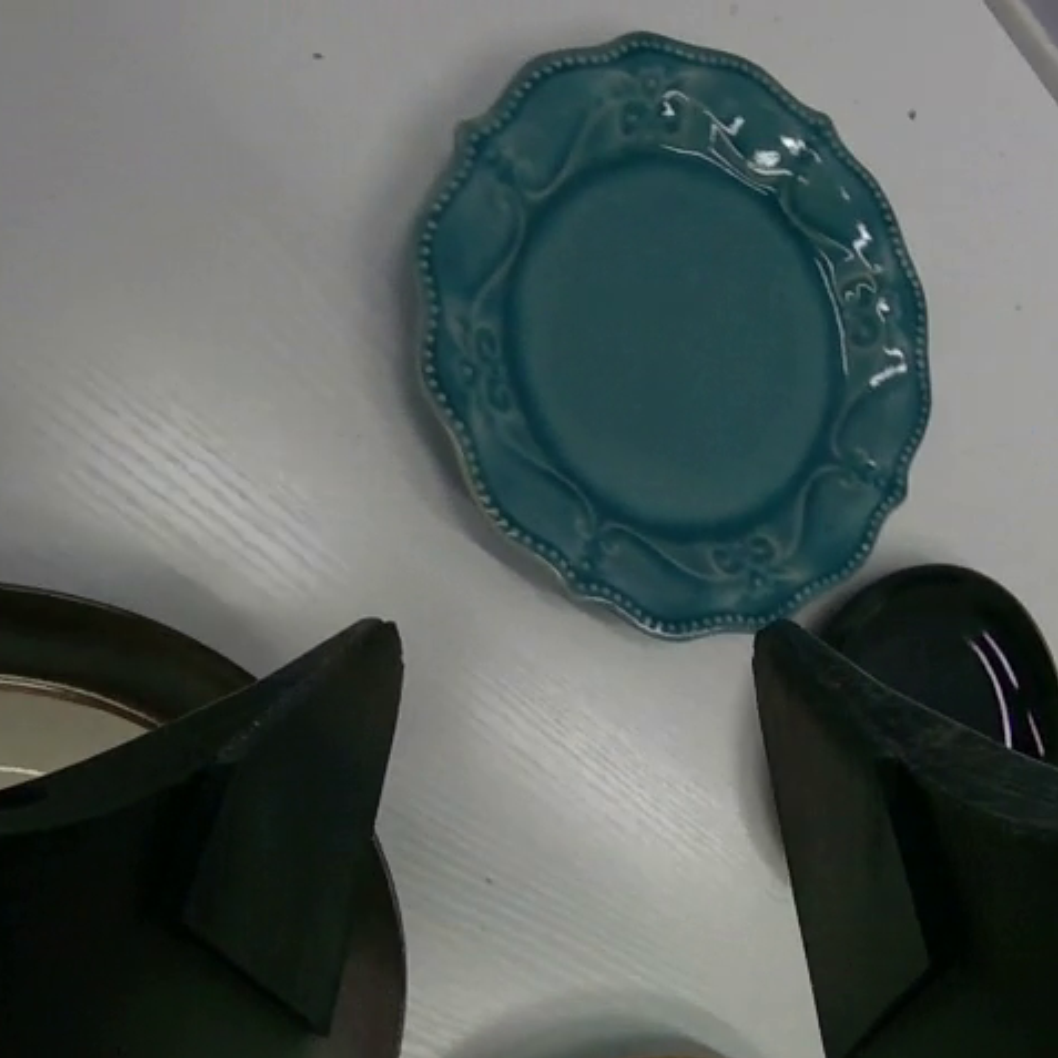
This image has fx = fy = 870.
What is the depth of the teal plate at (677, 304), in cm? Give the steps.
Real span ≈ 19.9 cm
Opposite edges: (551, 55), (795, 607)
Span in pixels = √((795 - 551)² + (607 - 55)²) = 604 px
Depth = focal length · real span / span in pixels = 870 · 19.9 / 604 = 28.7 cm
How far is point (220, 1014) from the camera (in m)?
0.08
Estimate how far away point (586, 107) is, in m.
0.28
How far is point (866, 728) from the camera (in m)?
0.10
